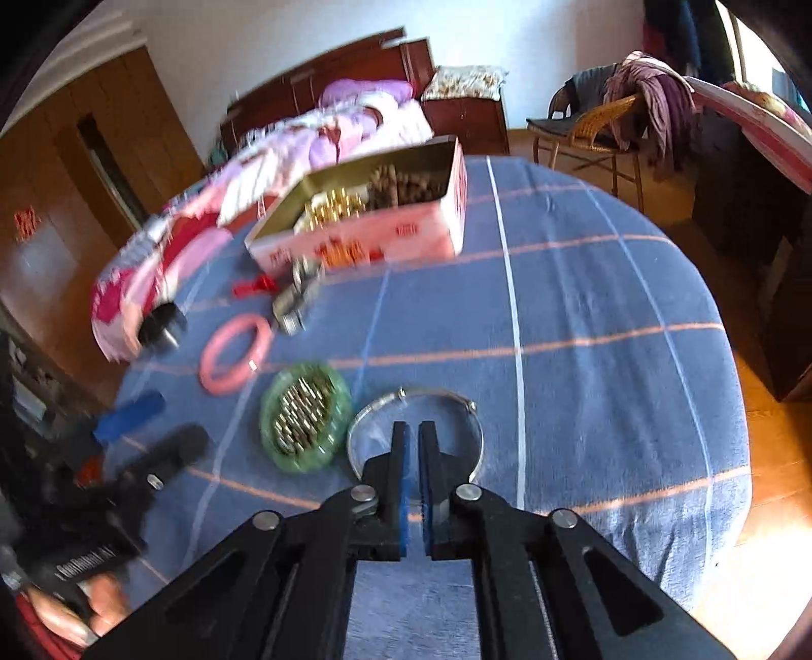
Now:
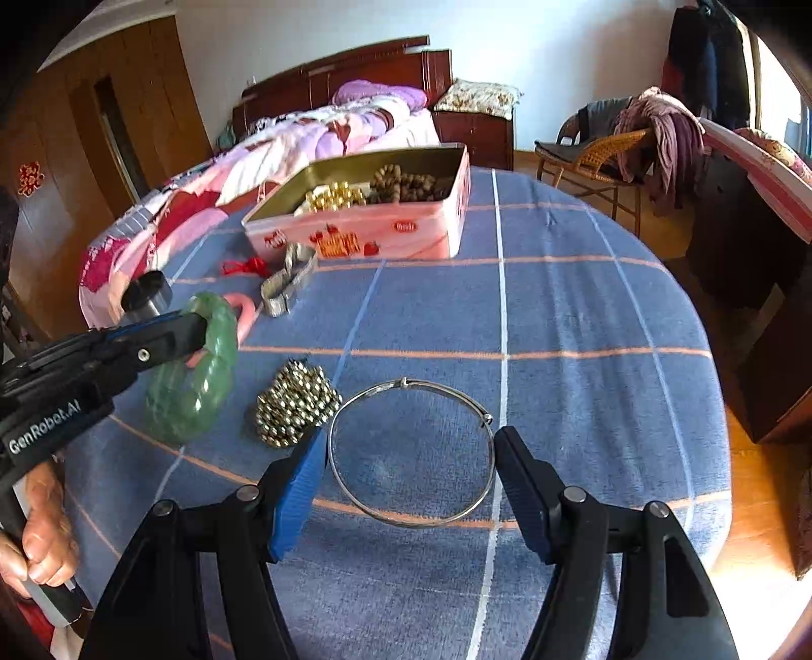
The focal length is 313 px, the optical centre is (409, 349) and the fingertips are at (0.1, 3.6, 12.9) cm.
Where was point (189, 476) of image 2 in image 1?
[228, 499]
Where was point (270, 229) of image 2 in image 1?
[274, 245]
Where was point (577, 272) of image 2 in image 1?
[582, 255]
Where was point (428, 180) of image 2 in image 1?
[423, 179]
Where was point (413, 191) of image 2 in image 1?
[410, 191]
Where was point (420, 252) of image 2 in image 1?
[425, 252]
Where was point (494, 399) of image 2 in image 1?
[510, 394]
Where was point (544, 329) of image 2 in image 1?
[554, 317]
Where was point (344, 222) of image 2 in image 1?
[346, 231]
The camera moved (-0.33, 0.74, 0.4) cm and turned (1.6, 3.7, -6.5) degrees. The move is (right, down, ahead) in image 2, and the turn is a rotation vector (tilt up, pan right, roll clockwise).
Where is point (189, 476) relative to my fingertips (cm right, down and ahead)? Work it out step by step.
Same point in image 1: (228, 499)
Lens distortion: too large to triangulate
Depth ≈ 13.9 cm
Right of the camera ≈ -13.0 cm
Down from the camera ≈ 7.5 cm
Offset = (right, down, depth) - fingertips = (-13.0, 7.5, 13.9) - (0.1, 3.6, 12.9) = (-13.1, 3.9, 1.0) cm
Between the fingers? no
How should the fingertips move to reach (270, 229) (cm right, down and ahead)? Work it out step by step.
Same point in image 1: (274, 245)
Lens distortion: too large to triangulate
Depth ≈ 24.2 cm
Right of the camera ≈ -12.3 cm
Down from the camera ≈ -10.6 cm
Offset = (right, down, depth) - fingertips = (-12.3, -10.6, 24.2) - (0.1, 3.6, 12.9) = (-12.4, -14.2, 11.3) cm
Between the fingers? no
